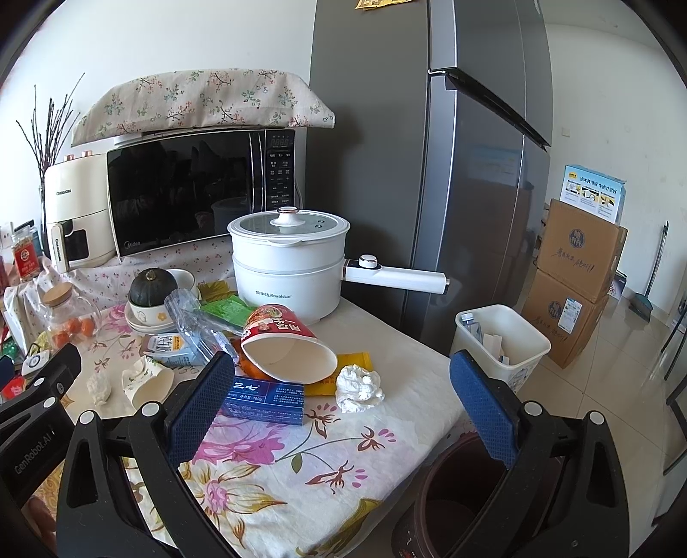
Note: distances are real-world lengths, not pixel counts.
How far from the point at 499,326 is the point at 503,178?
0.428 meters

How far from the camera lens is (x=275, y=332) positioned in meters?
0.293

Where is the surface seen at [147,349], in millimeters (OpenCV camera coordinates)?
(-334, 117, 350)

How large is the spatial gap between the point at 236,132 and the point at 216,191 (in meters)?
0.143

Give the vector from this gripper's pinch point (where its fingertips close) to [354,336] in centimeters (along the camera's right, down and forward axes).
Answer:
(1.9, 6.7, 35.6)

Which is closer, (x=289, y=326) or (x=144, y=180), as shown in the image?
(x=289, y=326)

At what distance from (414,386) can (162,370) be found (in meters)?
0.381

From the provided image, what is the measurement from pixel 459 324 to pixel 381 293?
22.4 cm

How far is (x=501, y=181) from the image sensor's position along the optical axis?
586 millimetres

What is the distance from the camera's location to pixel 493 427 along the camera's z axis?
65 millimetres

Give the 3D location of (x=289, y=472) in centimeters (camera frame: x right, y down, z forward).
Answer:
(-6.1, 21.9, 23.9)

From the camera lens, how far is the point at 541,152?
72.4 centimetres

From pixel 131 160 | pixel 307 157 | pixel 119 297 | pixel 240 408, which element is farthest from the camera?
pixel 307 157

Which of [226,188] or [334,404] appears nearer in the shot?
[334,404]

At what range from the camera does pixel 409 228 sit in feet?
1.902

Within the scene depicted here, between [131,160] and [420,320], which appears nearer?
[131,160]

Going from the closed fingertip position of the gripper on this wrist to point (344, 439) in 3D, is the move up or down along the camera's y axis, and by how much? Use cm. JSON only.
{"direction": "down", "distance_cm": 16.2}

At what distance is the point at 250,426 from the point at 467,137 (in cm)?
62.4

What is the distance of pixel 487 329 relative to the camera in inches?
27.17

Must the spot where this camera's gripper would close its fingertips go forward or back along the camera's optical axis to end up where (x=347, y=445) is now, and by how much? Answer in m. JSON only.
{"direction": "forward", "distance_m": 0.150}

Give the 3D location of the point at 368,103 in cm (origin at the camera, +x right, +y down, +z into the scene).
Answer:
(6.4, -45.9, 57.5)

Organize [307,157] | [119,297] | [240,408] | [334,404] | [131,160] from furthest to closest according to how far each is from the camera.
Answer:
[307,157]
[119,297]
[131,160]
[334,404]
[240,408]

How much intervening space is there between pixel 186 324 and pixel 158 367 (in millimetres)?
84

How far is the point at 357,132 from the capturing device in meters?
0.639

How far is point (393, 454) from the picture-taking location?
0.266 m

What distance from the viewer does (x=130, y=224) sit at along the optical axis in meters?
0.432

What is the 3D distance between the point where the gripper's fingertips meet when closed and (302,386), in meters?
0.201
